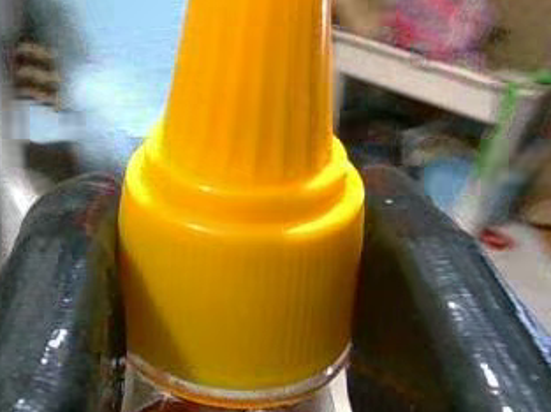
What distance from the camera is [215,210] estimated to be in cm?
7.3

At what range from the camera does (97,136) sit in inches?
31.79

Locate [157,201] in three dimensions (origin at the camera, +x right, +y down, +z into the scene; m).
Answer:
(-0.013, -0.001, 0.076)

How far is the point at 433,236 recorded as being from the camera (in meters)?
0.080

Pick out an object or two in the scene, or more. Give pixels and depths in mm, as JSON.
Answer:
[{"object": "bottle", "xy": [233, 275], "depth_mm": 74}]

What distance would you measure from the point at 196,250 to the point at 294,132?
0.016 meters

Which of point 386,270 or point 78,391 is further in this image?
point 386,270

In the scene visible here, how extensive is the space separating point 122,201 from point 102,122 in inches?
29.70

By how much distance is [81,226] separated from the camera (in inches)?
3.08

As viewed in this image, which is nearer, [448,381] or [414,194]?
[448,381]

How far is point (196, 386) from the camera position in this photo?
82mm

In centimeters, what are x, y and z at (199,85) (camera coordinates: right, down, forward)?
(-0.8, -1.2, 7.1)

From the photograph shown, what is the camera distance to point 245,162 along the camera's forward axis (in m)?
0.072

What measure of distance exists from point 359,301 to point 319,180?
2.0cm

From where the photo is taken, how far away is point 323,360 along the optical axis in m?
0.085

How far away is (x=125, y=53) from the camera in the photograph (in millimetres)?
837

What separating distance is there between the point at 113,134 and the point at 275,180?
76.2 cm
